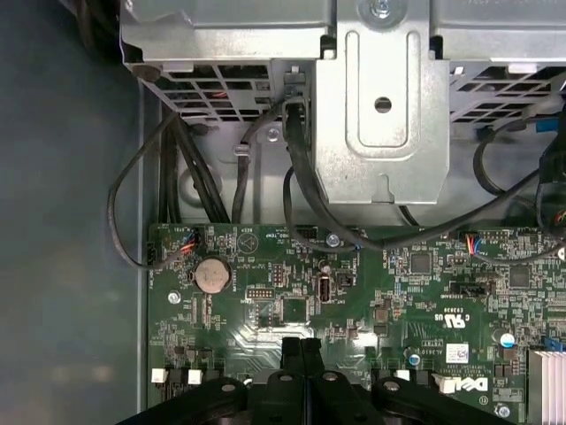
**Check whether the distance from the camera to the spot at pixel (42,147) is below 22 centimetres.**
yes

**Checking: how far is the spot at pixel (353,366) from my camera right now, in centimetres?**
20.7 centimetres, roughly.

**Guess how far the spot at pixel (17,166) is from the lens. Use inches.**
Depth: 4.3 inches.

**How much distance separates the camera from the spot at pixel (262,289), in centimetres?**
Roughly 20.9 centimetres from the viewpoint.

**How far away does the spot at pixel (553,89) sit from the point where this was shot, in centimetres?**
Roughly 14.6 centimetres.

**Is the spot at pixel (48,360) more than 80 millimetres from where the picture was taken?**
yes

